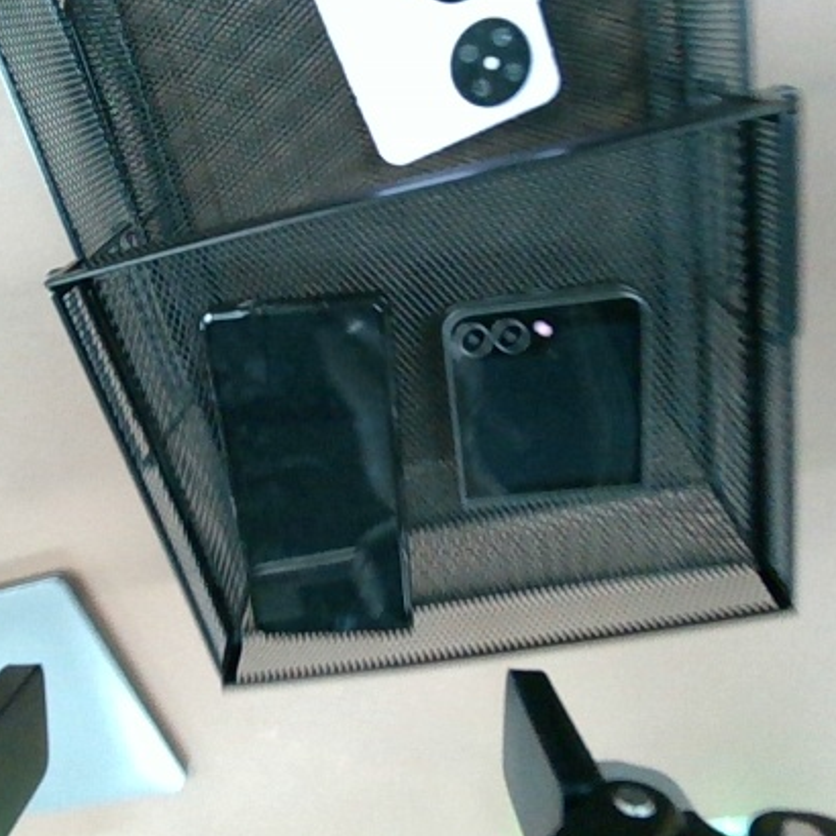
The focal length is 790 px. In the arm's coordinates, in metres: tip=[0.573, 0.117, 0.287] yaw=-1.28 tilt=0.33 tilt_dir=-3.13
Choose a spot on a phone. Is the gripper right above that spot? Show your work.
Phone: at (300, 368)
Where the gripper would land: (339, 388)
Gap right in the picture ~ -0.015 m
Gap up in the picture ~ 0.008 m
Picture right, in the arm's axes = (cos(yaw), sin(yaw)) = (cos(-1.28), sin(-1.28)) = (0.287, -0.958)
Picture up, in the arm's axes = (-sin(yaw), cos(yaw)) = (0.958, 0.287)
Move = gap right * picture right + gap up * picture up = -0.015 * (0.287, -0.958) + 0.008 * (0.958, 0.287) = (0.003, 0.017) m
New position = tip + move = (0.573, 0.117) + (0.003, 0.017) = (0.576, 0.134) m
Distance to move = sqrt(0.003**2 + 0.017**2) = 0.017 m
Lined up (within 0.02 m)? 0.017 < 0.02, so yes
